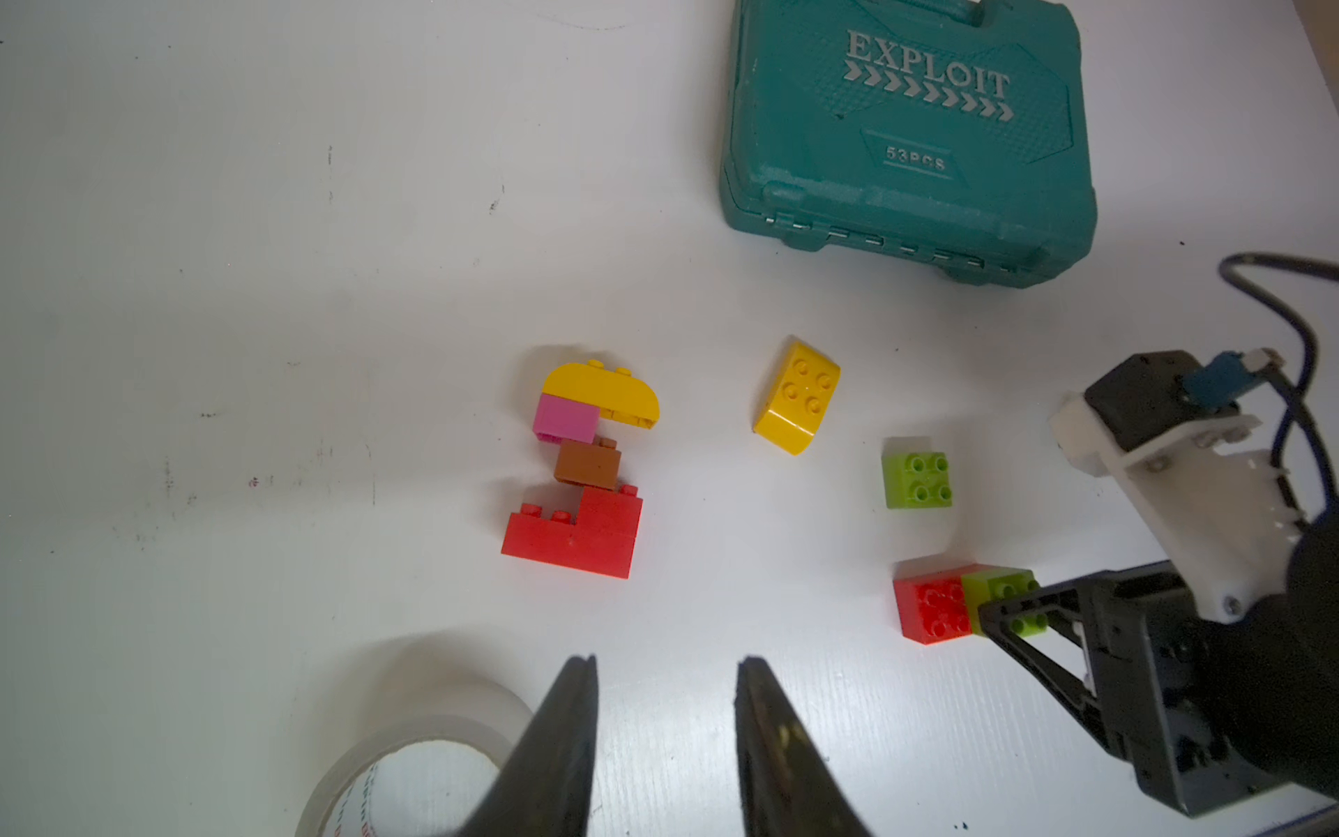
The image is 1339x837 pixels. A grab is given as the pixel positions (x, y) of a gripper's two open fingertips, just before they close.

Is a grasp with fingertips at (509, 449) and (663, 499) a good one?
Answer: Yes

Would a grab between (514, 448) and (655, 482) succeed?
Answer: Yes

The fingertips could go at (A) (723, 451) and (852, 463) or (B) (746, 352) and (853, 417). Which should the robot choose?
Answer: B

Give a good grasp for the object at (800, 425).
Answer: [[756, 376], [831, 421]]

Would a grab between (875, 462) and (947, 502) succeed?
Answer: No

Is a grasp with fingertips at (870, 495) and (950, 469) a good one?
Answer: Yes

